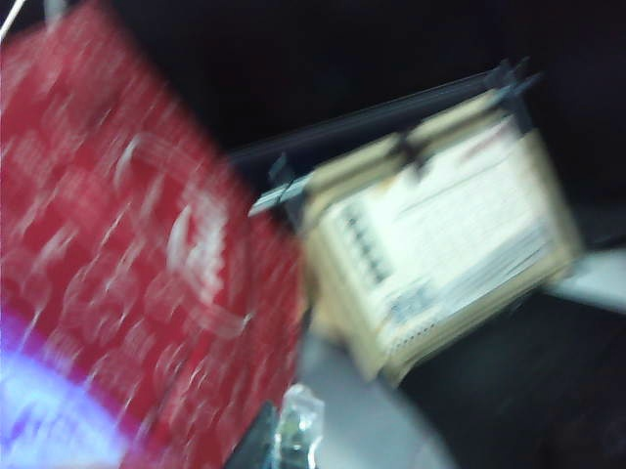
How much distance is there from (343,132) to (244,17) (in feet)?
0.480

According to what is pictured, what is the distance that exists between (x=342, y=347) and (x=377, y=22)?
0.302m

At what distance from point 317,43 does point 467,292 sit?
27.3 cm

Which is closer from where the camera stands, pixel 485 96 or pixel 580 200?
pixel 485 96

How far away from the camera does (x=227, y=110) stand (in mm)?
469

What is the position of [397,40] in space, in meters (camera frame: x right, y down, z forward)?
(0.075, -0.184, 0.427)

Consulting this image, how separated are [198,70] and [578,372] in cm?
42.0

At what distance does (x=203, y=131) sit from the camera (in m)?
0.478

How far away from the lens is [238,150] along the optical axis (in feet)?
1.595

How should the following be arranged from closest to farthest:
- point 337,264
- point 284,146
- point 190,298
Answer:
point 190,298, point 337,264, point 284,146

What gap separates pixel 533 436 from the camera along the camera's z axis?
0.860 ft

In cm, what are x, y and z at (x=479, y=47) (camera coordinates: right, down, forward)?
(15.2, -17.5, 42.1)

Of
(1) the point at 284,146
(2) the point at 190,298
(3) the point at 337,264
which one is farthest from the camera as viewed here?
(1) the point at 284,146

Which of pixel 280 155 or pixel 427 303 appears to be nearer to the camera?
pixel 427 303

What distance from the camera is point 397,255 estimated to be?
13.14 inches

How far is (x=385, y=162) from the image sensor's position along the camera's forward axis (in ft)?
1.103

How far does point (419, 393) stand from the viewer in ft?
1.032

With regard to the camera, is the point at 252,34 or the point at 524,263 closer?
the point at 524,263

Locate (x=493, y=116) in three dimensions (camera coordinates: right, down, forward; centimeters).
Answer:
(14.1, -9.4, 35.9)

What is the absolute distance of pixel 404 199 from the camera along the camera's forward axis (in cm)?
33.8

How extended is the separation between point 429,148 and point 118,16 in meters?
0.329

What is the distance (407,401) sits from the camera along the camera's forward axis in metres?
0.313

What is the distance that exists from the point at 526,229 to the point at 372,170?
13.7 centimetres
